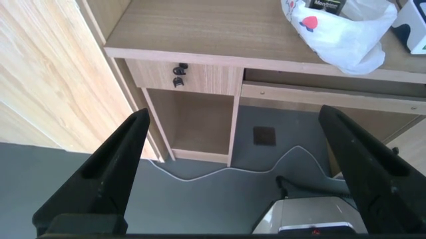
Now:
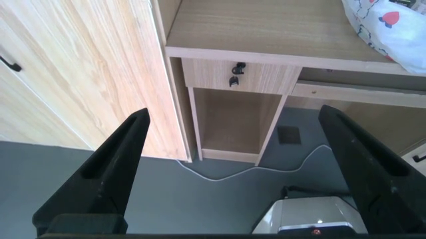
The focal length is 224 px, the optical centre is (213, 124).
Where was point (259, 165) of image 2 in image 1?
[232, 166]
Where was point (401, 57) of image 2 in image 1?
[328, 59]
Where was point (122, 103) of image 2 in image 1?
[79, 103]
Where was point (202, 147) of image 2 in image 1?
[172, 147]
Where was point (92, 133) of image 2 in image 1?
[59, 133]
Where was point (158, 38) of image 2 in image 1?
[95, 39]
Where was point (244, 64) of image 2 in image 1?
[186, 65]
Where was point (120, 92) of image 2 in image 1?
[74, 92]
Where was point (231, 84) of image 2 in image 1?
[176, 85]
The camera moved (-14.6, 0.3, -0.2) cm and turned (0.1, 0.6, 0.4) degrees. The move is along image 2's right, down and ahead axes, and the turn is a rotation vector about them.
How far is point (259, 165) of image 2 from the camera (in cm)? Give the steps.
In image 1: (232, 166)
Lens distortion: small
With the camera's turn undone = (232, 166) rotated by (-0.1, -0.6, -0.4) degrees = (230, 166)
Disparity in x = 230 − 259 = -29 px
Pixels from centre = 230 − 213 = 17 px
Depth = (focal length × move right − pixels from centre × move ahead) / disparity = (224 × (-14.6) − 17 × (-0.2)) / (-29) = (-3270.4 − (-3.4)) / (-29) = -3267 / (-29) = 112.7 cm
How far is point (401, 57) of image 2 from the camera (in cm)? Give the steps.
In image 1: (328, 59)
Lens distortion: small
With the camera's turn undone = (328, 59) rotated by (-0.1, -0.6, -0.4) degrees = (325, 59)
Disparity in x = 325 − 401 = -76 px
Pixels from centre = 325 − 213 = 112 px
Depth = (focal length × move right − pixels from centre × move ahead) / disparity = (224 × (-14.6) − 112 × (-0.2)) / (-76) = (-3270.4 − (-22.4)) / (-76) = -3248 / (-76) = 42.7 cm
